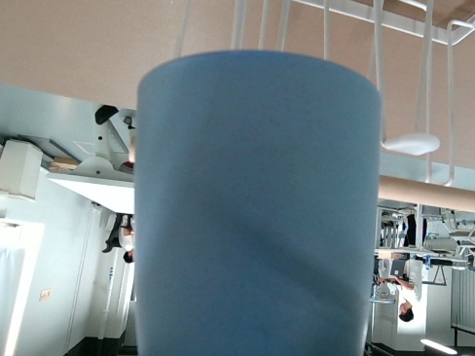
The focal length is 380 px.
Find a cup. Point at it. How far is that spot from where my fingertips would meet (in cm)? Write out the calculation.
Where the fingertips would meet: at (261, 333), depth ≈ 16.4 cm
Cup: at (257, 234), depth ≈ 8.1 cm
Ahead = object depth − fingertip depth = 8.1 − 16.4 = -8.3 cm
Right of the fingertips ≈ 0.4 cm
Down from the fingertips ≈ -5.3 cm
Total distance = √(ahead² + right² + down²) = √((-8.3)² + 0.4² + (-5.3)²) = 9.9 cm
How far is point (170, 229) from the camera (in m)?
0.084
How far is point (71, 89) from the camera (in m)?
0.555
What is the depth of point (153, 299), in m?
0.088
